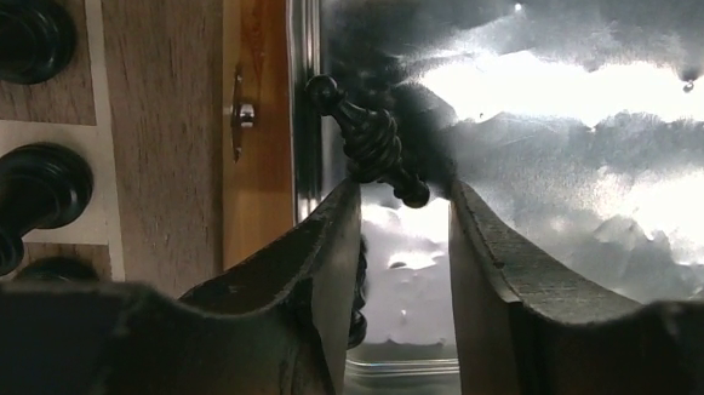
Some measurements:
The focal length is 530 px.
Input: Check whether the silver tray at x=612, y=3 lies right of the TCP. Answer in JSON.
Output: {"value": true}
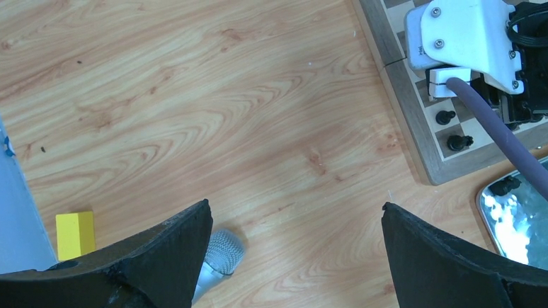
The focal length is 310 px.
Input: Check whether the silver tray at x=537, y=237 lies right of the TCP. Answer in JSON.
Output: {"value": true}
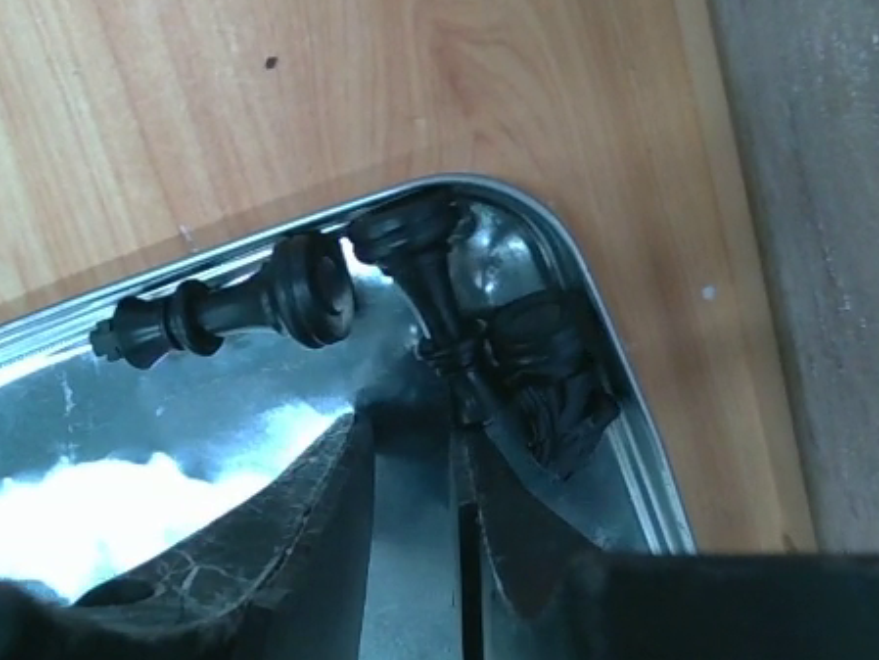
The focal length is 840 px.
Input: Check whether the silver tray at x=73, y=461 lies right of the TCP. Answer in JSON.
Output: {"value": false}
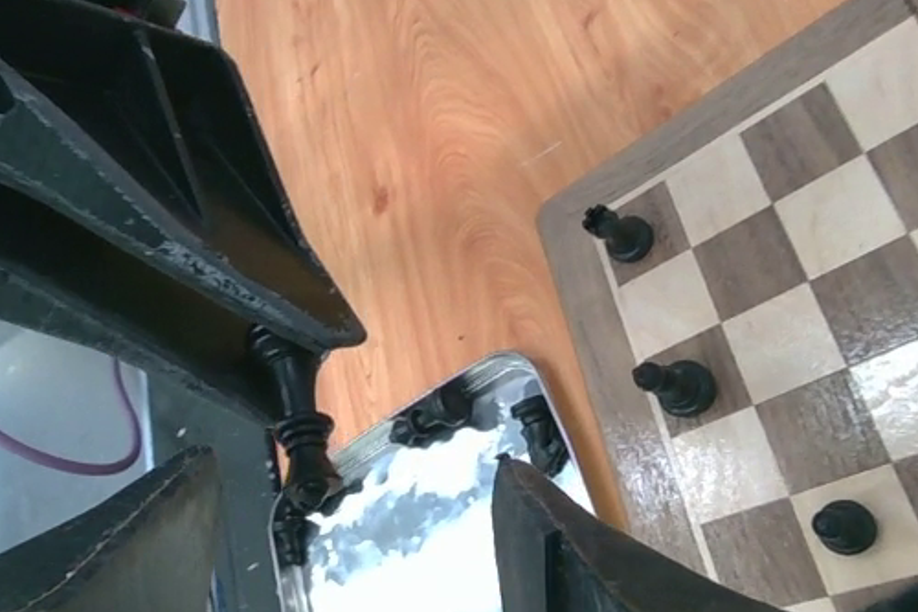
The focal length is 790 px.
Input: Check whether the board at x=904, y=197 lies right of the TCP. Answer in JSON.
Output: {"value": true}
